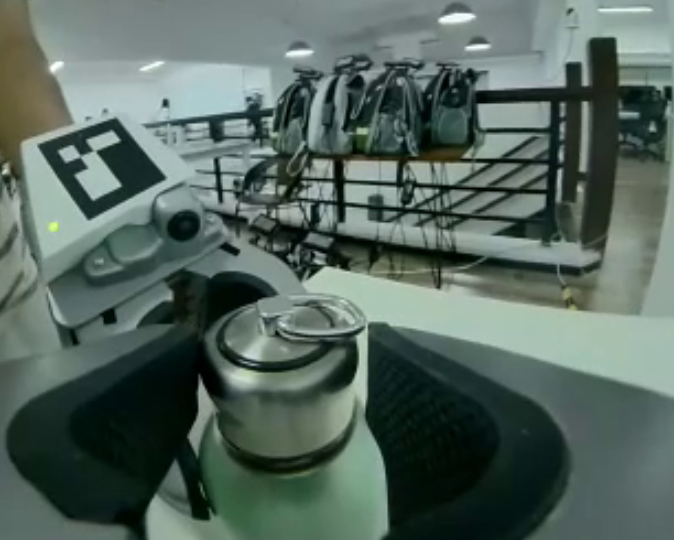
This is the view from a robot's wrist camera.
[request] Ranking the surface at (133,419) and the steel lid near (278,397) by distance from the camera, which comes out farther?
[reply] the steel lid near (278,397)
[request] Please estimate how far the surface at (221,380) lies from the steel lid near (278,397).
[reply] about 1.7 cm
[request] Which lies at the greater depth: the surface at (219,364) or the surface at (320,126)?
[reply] the surface at (320,126)
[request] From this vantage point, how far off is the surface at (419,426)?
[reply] about 8.4 cm
